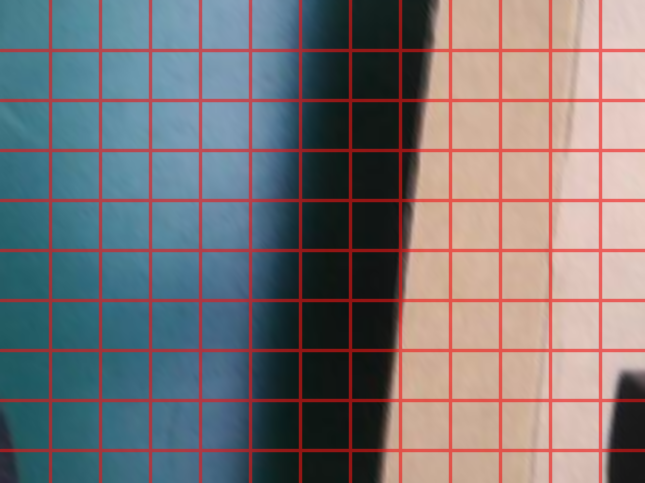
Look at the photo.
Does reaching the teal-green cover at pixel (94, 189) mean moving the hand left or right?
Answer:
Left.
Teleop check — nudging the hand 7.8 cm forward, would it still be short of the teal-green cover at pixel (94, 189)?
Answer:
Yes.
